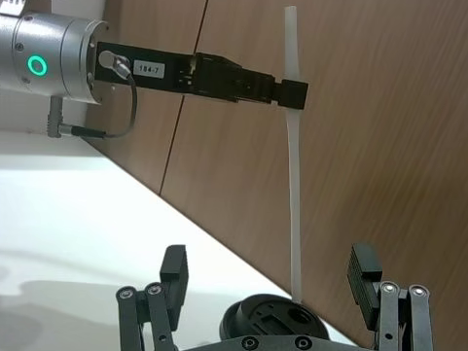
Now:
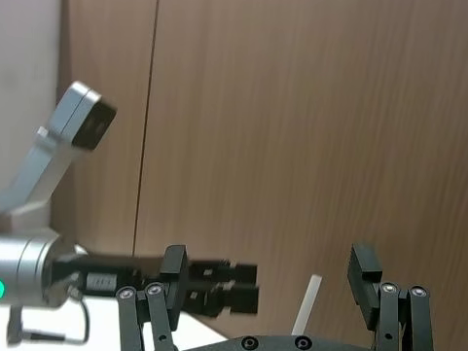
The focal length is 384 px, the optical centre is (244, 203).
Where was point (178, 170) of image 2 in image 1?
hidden
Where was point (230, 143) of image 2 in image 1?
hidden
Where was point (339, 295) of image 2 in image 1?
[379, 232]
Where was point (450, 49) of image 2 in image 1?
out of view
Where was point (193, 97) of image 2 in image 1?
[256, 13]
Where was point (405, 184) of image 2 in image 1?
out of view
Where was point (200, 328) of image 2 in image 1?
[226, 250]
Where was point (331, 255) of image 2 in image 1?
[379, 191]
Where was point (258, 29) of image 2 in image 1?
out of view
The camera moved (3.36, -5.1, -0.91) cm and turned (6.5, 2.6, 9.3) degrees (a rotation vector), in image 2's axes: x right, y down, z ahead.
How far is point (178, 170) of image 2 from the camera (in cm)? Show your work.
Match in image 1: hidden, so can't triangulate
Estimated depth ≈ 67.6 cm
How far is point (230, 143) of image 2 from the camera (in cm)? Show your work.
Match in image 1: hidden, so can't triangulate
Estimated depth ≈ 58.9 cm
